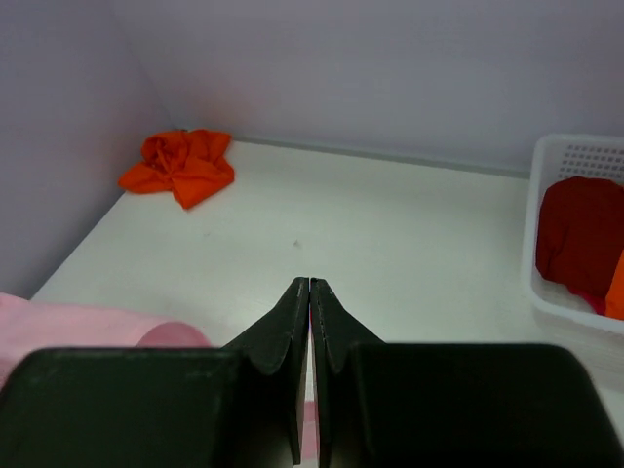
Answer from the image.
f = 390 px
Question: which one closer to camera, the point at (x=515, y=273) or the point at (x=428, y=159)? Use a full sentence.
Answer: Between the point at (x=515, y=273) and the point at (x=428, y=159), the lens is nearest to the point at (x=515, y=273).

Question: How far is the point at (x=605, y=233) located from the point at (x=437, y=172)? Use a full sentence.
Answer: A straight line from the point at (x=605, y=233) to the point at (x=437, y=172) would be 315 mm long.

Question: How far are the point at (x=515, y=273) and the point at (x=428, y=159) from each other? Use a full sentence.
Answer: The segment joining the point at (x=515, y=273) and the point at (x=428, y=159) has a length of 303 mm.

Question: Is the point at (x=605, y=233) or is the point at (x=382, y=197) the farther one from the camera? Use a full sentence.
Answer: Of the pair the point at (x=605, y=233) and the point at (x=382, y=197), the one farther out is the point at (x=382, y=197).

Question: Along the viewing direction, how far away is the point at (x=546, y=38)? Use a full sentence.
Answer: The point at (x=546, y=38) lies at roughly 559 mm from the camera.

